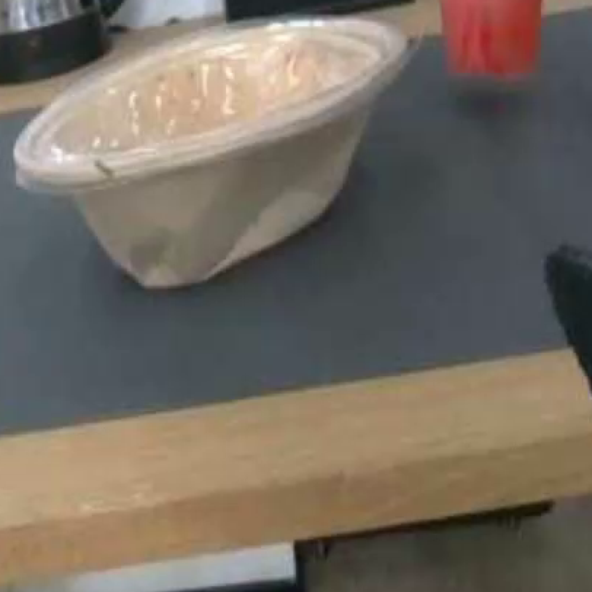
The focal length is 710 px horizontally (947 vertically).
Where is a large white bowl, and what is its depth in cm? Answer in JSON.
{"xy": [199, 149], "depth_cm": 28.3}
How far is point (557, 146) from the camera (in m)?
0.411
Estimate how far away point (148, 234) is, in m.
0.320
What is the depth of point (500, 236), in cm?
34.1
